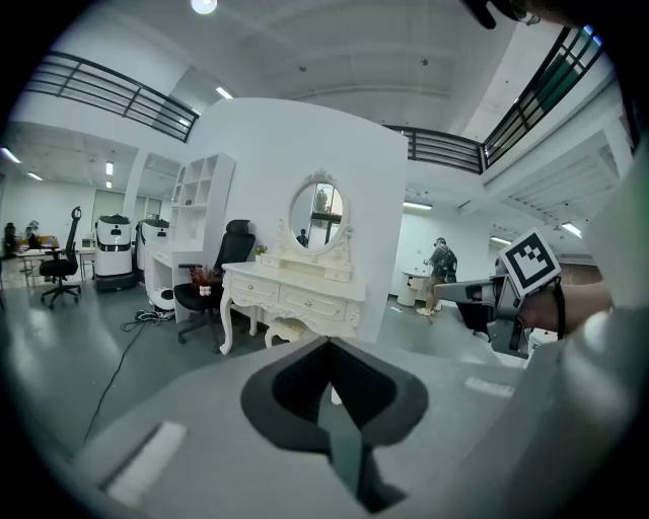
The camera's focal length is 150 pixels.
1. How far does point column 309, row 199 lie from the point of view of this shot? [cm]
It's roughly 126.6cm from the lens.
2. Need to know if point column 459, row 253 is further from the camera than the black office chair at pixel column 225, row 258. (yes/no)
yes
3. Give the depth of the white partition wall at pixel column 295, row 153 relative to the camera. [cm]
Its depth is about 131.1cm.
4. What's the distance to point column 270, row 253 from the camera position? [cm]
About 131.5cm.
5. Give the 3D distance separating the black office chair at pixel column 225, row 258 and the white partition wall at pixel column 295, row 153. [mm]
roughly 1269mm
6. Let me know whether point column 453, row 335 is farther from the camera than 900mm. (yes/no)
yes
